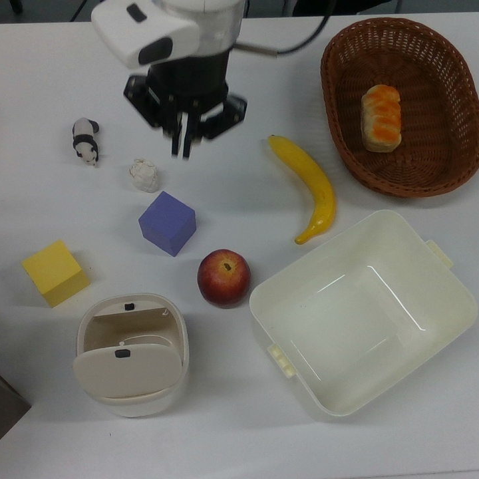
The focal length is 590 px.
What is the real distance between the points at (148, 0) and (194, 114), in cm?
14.3
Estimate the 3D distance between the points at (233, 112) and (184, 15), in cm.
14.6
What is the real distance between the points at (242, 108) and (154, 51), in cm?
14.8
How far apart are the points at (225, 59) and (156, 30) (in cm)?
9.0
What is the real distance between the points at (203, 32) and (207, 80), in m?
0.065
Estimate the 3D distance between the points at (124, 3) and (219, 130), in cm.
17.7
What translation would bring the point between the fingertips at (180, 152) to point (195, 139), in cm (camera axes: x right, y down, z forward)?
2.0, -0.8, -4.2
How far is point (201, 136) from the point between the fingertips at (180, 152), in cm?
4.9
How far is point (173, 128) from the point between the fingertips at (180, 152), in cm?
5.2
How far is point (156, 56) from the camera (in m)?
0.494
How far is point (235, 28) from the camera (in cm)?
51.4
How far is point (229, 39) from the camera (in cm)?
51.7
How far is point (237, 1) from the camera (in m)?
0.486
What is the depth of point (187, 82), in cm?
55.1
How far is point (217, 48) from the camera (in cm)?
51.5
